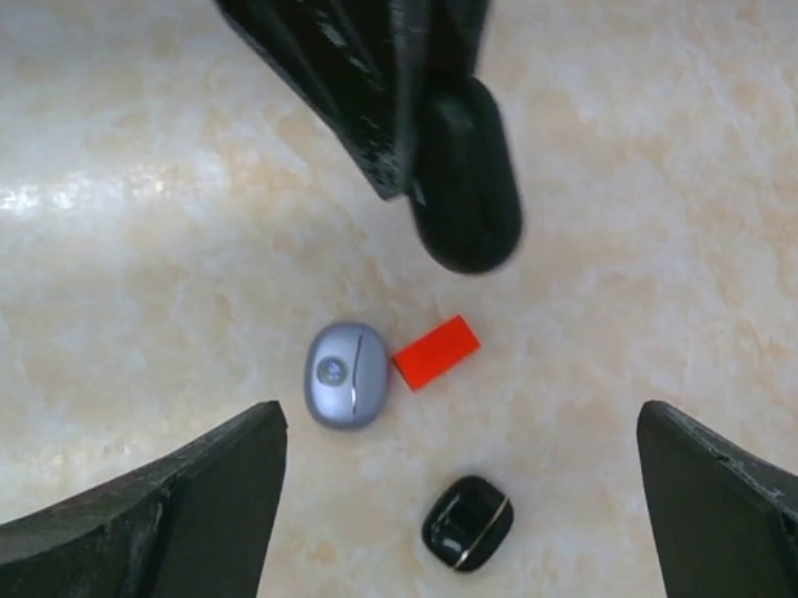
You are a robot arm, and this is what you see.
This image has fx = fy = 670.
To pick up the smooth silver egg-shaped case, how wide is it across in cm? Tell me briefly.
From the image, the width of the smooth silver egg-shaped case is estimated at 4.7cm.

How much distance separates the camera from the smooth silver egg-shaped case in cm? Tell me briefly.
In this image, the depth of the smooth silver egg-shaped case is roughly 38.6cm.

